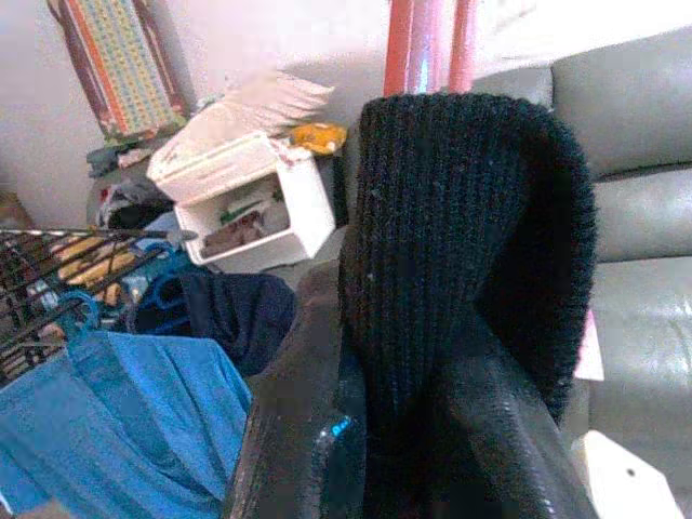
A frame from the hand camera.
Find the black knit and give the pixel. column 464, row 248
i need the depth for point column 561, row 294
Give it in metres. approx. 0.070 meters
